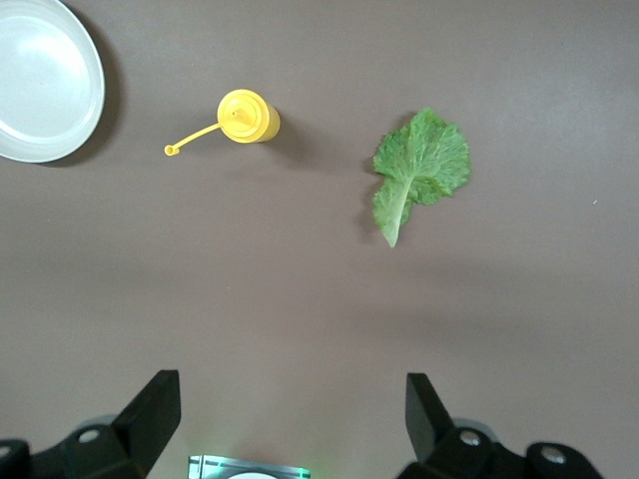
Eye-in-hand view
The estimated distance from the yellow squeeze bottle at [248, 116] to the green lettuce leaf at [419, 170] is 9.4 in.
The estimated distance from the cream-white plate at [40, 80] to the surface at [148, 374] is 16.7 in.
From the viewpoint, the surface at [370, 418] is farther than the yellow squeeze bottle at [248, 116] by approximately 10.3 in.
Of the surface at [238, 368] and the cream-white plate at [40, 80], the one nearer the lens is the cream-white plate at [40, 80].
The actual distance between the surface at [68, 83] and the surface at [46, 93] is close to 1.2 in.
